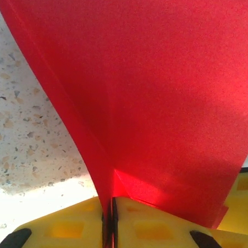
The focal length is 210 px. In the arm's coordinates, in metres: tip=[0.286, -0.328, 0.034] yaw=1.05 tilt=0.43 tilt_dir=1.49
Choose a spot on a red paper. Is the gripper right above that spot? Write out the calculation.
Red paper: pixel (162, 95)
Going straight down, the gripper lands at: (110, 206)
Gap right in the picture: about 0.021 m
Gap up in the picture: about 0.048 m
Picture right, in the arm's axes = (cos(yaw), sin(yaw)) = (cos(1.05), sin(1.05)) = (0.498, 0.867)
Picture up, in the arm's axes = (-sin(yaw), cos(yaw)) = (-0.867, 0.498)
Move = gap right * picture right + gap up * picture up = 0.021 * (0.498, 0.867) + 0.048 * (-0.867, 0.498) = (-0.031, 0.042) m
Target = tip + move = (0.286, -0.328) + (-0.031, 0.042) = (0.255, -0.286) m
Length of the move = sqrt((-0.031)^2 + 0.042^2) = 0.052 m
Lined up (within 0.02 m)? 0.052 >= 0.02, so no
